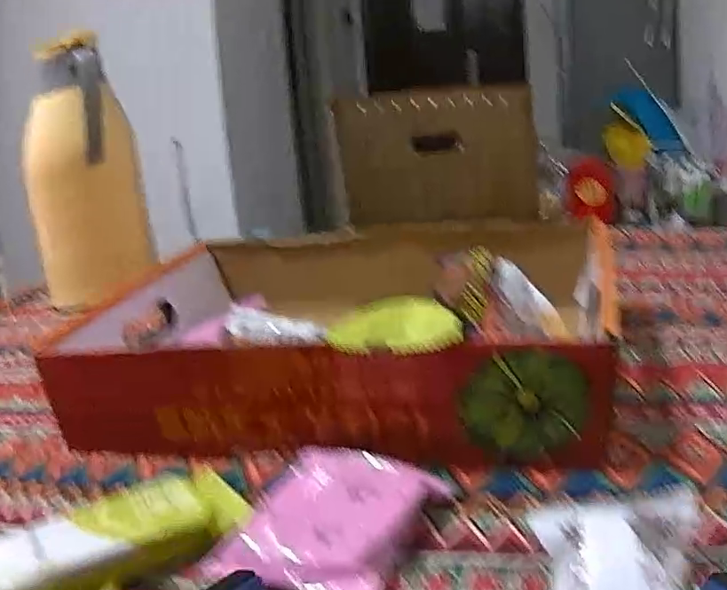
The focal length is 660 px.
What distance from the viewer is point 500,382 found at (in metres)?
0.283

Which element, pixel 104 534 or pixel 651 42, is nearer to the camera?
pixel 104 534

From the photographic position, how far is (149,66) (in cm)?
285.1

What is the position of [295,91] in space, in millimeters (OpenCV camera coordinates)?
(-429, -1201, 3770)

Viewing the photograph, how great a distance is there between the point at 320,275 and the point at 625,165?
7.272 feet

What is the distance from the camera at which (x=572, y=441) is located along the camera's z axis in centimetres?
28.3

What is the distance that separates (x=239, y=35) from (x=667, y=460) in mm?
3118

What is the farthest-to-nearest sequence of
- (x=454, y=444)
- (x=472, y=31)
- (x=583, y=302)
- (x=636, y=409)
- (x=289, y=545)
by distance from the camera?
1. (x=472, y=31)
2. (x=583, y=302)
3. (x=636, y=409)
4. (x=454, y=444)
5. (x=289, y=545)

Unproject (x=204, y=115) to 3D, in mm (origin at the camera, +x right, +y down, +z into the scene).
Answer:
(-734, -825, 2880)

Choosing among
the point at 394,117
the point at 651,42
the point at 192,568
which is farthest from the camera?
the point at 651,42

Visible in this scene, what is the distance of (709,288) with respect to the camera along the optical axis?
50.7 cm

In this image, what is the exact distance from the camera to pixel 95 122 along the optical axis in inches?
25.55

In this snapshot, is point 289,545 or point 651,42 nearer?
point 289,545

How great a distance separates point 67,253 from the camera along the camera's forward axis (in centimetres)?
70.1

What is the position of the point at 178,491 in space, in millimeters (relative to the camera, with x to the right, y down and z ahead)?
(-88, 87, 290)

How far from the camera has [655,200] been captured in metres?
2.097

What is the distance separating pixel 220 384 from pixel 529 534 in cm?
16.7

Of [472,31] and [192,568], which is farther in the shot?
[472,31]

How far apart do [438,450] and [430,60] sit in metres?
4.767

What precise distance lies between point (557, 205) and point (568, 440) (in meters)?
1.713

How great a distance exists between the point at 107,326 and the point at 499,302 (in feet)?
0.864

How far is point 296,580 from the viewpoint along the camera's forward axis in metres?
0.227

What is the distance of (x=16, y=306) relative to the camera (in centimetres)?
80.8
